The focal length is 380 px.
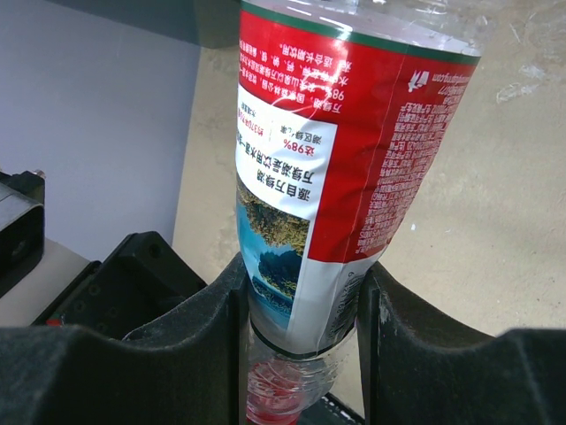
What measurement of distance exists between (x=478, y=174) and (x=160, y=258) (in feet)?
0.94

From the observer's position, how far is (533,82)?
306mm

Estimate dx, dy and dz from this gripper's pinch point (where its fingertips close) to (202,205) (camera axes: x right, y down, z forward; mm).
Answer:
(-148, -29, 530)

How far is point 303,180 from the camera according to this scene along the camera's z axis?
84mm

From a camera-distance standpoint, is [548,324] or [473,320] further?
[473,320]

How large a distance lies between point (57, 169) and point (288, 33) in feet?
2.15

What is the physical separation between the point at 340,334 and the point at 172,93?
67.3 centimetres

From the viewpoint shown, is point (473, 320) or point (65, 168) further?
point (65, 168)

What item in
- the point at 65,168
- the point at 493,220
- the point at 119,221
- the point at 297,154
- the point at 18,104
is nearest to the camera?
the point at 297,154

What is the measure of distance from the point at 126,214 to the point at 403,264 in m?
0.53

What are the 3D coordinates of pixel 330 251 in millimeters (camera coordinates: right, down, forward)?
(12, 10, 95)

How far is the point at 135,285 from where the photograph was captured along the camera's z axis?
0.20 metres

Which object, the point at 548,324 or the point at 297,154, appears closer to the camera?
the point at 297,154

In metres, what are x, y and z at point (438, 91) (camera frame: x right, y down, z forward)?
(0.031, -0.024, 0.073)

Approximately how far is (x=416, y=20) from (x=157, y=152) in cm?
70.3

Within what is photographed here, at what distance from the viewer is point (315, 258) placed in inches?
3.79

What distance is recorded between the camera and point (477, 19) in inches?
13.12

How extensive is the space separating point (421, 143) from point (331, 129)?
0.069ft

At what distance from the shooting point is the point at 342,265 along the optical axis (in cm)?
9.8

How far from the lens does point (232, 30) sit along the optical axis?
20.75 inches

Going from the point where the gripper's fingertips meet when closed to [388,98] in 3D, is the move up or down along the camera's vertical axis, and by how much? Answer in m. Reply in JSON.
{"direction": "up", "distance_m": 0.040}

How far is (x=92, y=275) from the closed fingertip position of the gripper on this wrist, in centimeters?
10.8

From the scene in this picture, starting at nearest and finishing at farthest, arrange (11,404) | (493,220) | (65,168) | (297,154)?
(11,404), (297,154), (493,220), (65,168)

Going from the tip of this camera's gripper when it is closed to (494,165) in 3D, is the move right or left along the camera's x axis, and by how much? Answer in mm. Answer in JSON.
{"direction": "right", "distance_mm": 180}

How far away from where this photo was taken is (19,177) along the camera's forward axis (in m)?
0.15

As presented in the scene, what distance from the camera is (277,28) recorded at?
0.07 m

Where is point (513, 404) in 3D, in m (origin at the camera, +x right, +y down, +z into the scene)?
(0.022, 0.018, 0.034)
